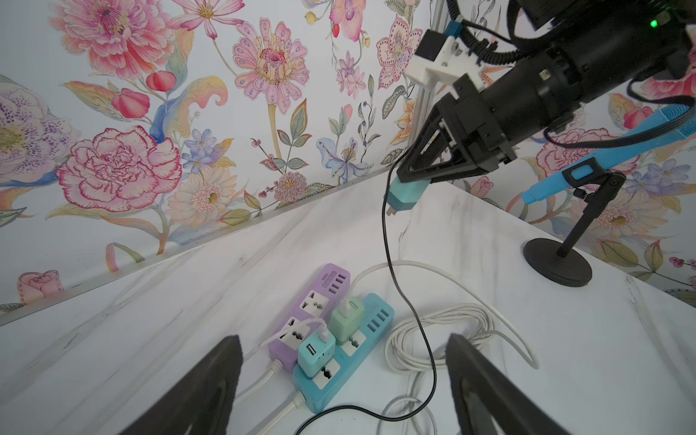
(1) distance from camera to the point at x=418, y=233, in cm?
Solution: About 54.6 cm
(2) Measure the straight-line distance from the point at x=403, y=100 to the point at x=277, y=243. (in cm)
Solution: About 54.5 cm
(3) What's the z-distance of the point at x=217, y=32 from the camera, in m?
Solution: About 0.387 m
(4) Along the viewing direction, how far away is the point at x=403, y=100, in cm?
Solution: About 73.7 cm
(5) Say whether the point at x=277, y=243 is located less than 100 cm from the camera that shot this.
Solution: Yes
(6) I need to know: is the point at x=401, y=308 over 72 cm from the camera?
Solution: No
